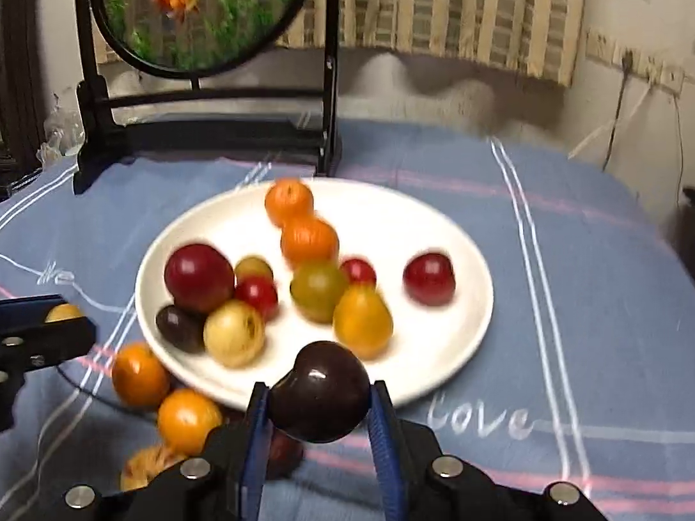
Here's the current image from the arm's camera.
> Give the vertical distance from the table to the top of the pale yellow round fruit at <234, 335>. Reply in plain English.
Its top is 0.038 meters up.
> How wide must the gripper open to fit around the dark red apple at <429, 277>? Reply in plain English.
I'd put it at 0.036 meters.
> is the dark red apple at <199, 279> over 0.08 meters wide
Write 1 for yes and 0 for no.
0
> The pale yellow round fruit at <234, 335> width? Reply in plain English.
Best guess: 0.038 meters.
